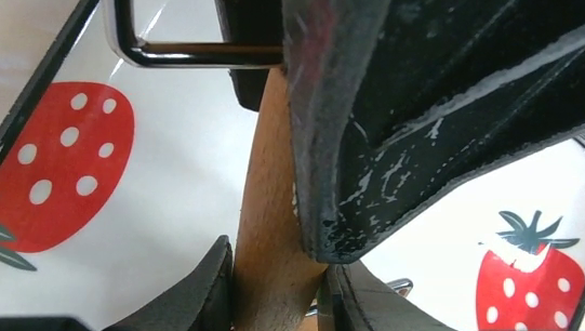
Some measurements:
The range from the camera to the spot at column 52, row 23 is 0.170 m.
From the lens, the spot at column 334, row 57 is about 0.051 m away.
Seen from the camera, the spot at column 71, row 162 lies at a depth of 0.171 m.
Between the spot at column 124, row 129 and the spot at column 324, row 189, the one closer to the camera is the spot at column 324, row 189.
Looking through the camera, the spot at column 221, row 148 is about 0.189 m away.
